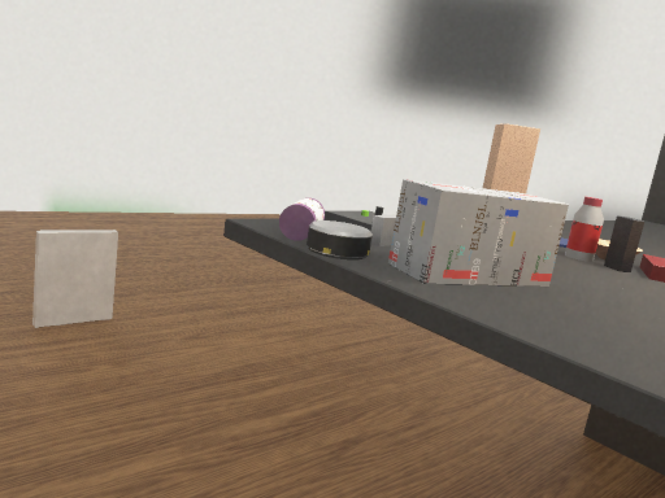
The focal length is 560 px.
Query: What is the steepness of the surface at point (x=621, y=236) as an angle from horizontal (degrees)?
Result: 89°
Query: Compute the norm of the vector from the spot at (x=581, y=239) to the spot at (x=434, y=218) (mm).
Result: 469 mm
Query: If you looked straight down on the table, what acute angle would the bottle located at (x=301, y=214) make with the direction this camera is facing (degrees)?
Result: 6°
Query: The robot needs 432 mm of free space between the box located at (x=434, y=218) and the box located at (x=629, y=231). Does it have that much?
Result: no
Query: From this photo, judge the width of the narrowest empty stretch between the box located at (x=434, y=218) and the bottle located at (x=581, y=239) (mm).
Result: 252 mm
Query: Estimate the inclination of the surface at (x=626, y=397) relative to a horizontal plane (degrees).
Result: 90°
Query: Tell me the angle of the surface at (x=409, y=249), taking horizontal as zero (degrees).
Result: 90°
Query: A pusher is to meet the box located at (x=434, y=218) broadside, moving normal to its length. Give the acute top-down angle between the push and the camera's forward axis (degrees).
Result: 24°
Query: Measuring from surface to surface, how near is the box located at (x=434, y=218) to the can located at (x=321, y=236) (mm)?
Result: 29 mm
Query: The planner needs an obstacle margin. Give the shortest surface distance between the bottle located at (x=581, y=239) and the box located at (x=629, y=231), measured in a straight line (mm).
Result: 27 mm
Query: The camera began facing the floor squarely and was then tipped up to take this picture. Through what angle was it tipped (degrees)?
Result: 78°
